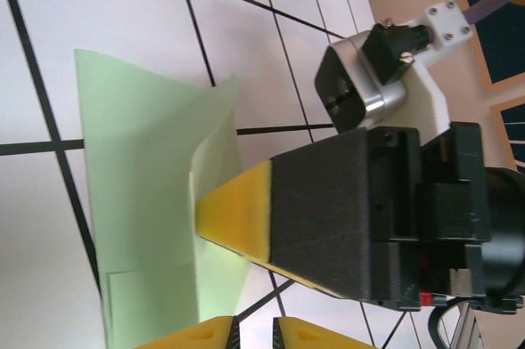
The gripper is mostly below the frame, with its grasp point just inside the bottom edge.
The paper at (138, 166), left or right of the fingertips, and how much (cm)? 5.3 centimeters to the left.
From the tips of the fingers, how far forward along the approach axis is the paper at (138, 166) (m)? 0.081 meters.
